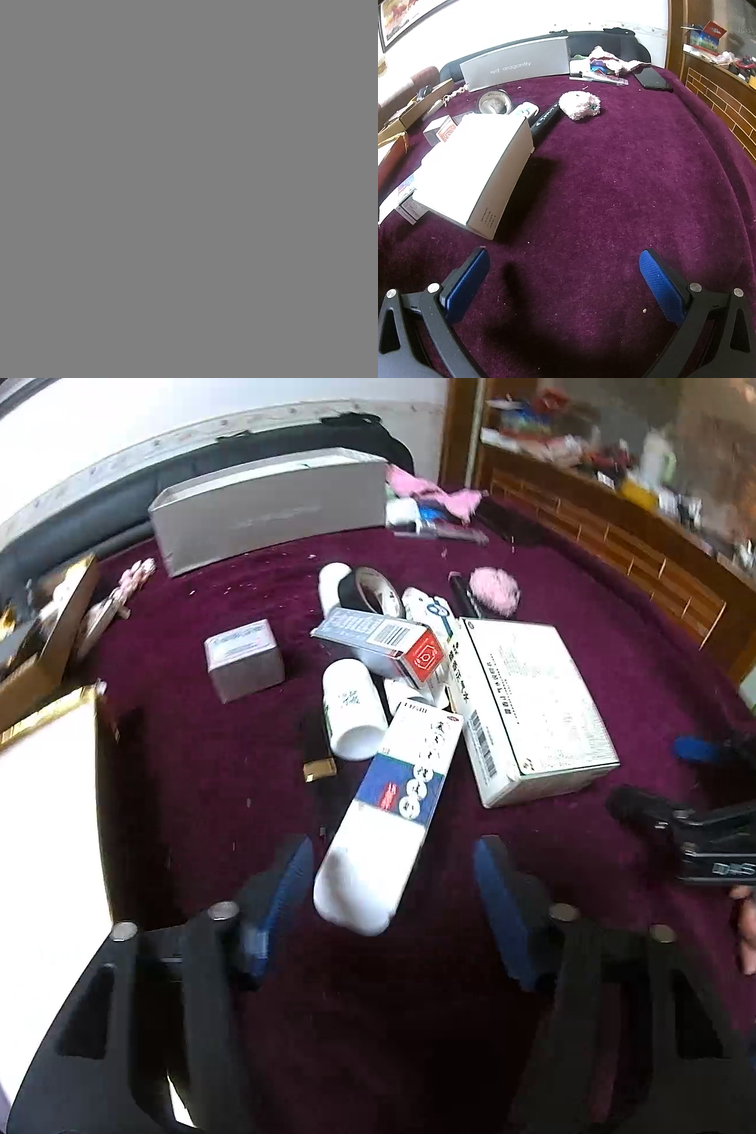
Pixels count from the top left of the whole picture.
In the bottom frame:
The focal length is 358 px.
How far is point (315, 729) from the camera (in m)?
0.204
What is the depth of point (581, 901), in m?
0.165
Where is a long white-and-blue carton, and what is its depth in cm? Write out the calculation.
Position in the image: (390, 809)
Opposite edges: (352, 801), (427, 832)
Span in pixels = sqrt((427 - 352)^2 + (832 - 801)^2) = 81 px
Physical span: about 3.5 cm
Depth = focal length * physical span / span in pixels = 358 * 3.5 / 81 = 15.5 cm
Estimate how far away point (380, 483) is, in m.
0.355
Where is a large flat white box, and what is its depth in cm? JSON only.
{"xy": [530, 710], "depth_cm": 17.3}
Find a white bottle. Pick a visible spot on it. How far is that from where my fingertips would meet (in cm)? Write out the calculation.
Where the fingertips would meet: at (391, 848), depth: about 13.1 cm
White bottle: at (353, 710), depth: about 19.3 cm
Ahead = object depth - fingertip depth = 19.3 - 13.1 = 6.2 cm
Right of the fingertips: about -2.1 cm
Down from the fingertips: about -6.0 cm
Total distance = sqrt(ahead^2 + right^2 + down^2) = sqrt(6.2^2 + (-2.1)^2 + (-6.0)^2) = 8.9 cm
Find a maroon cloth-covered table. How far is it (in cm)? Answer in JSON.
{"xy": [210, 820], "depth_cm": 17.9}
